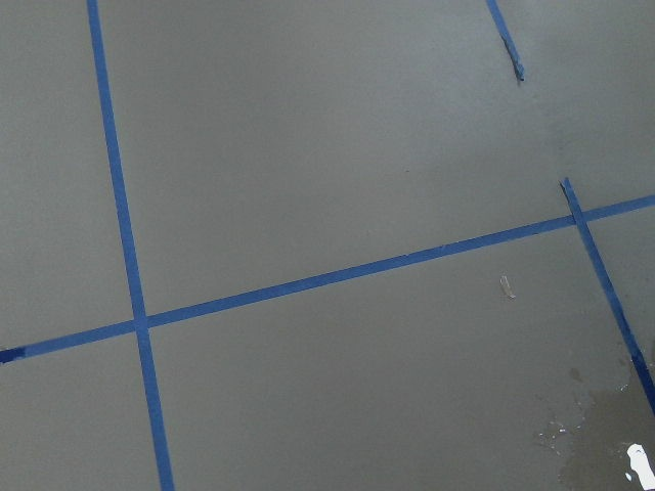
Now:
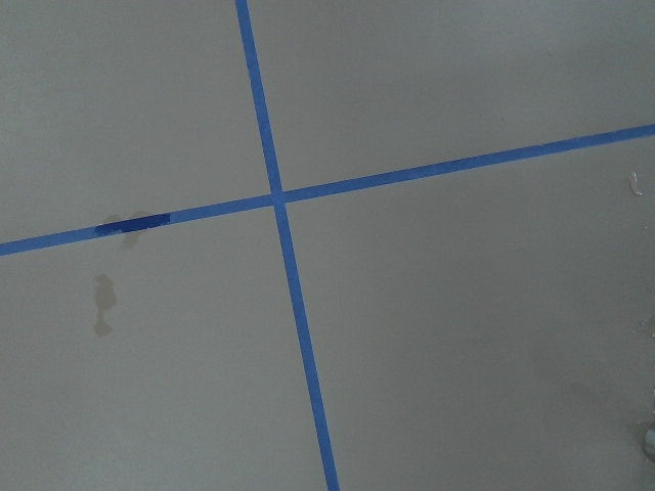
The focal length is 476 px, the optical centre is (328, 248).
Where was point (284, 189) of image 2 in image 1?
[147, 314]
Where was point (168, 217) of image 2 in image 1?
[22, 351]
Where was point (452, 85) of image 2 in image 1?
[316, 203]
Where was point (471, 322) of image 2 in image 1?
[351, 447]
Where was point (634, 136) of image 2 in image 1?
[498, 241]
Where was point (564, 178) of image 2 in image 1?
[434, 285]
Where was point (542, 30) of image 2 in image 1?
[398, 149]
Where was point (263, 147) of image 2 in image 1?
[127, 273]
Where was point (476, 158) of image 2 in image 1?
[344, 271]
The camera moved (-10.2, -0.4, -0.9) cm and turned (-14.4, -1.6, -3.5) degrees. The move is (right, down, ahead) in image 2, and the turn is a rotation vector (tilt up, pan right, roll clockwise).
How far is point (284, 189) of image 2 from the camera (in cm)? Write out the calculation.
Same point in image 1: (147, 314)
Lens distortion: small
With the camera's turn undone = (147, 314) rotated by (14.4, 1.6, 3.5) degrees = (162, 183)
Parallax in x = 162 - 284 = -122 px
Pixels from centre = 162 - 328 = -166 px
Depth = (focal length · move right - pixels from centre · move ahead) / parallax = (476 · (-10.2) - (-166) · (-0.9)) / (-122) = (-4855.2 - 149.4) / (-122) = -5004.6 / (-122) = 41.0 cm
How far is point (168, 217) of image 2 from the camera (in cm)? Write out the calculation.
Same point in image 1: (22, 351)
Lens distortion: small
With the camera's turn undone = (22, 351) rotated by (14.4, 1.6, 3.5) degrees = (44, 211)
Parallax in x = 44 - 168 = -124 px
Pixels from centre = 44 - 328 = -284 px
Depth = (focal length · move right - pixels from centre · move ahead) / parallax = (476 · (-10.2) - (-284) · (-0.9)) / (-124) = (-4855.2 - 255.6) / (-124) = -5110.8 / (-124) = 41.2 cm
